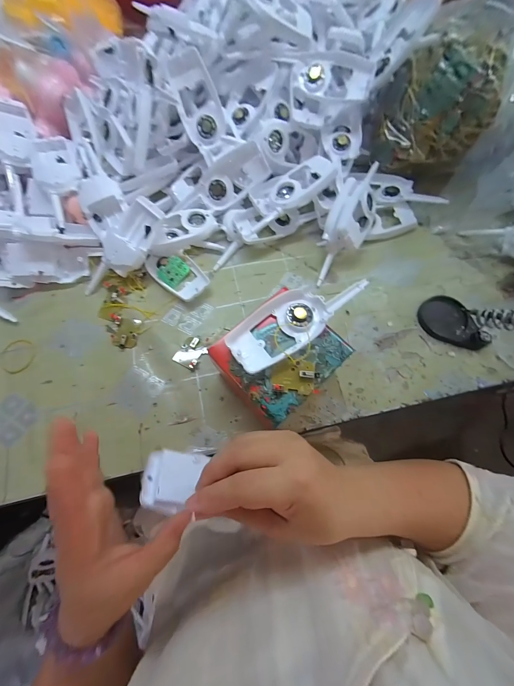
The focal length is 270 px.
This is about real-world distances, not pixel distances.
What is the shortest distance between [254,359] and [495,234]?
45.6cm

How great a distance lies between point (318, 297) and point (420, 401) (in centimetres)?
20.3

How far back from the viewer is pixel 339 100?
0.413 metres

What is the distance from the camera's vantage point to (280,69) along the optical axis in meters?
0.413

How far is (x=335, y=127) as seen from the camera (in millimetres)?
441

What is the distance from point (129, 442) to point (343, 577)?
272 mm

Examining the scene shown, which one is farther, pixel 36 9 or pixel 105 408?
pixel 36 9

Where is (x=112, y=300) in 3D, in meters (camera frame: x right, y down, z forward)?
(-0.217, -0.063, 0.407)

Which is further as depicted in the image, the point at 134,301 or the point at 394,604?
the point at 134,301

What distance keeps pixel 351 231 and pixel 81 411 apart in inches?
17.50

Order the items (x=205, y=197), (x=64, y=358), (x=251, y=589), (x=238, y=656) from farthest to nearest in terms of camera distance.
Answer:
(x=205, y=197)
(x=64, y=358)
(x=251, y=589)
(x=238, y=656)

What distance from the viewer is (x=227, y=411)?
0.358m

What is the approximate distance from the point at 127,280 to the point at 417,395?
445mm

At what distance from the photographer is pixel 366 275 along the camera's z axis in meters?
0.421

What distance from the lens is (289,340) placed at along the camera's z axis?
0.952 ft

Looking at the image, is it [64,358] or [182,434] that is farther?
[64,358]

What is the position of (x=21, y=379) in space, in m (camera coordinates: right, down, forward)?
(-0.326, 0.051, 0.377)

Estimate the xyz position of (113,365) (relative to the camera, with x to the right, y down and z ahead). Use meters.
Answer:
(-0.201, 0.031, 0.382)

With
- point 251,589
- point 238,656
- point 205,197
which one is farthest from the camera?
point 205,197

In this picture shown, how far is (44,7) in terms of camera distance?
1.543 ft

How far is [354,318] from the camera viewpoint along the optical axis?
0.400 meters

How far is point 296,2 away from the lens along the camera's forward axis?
39.1cm
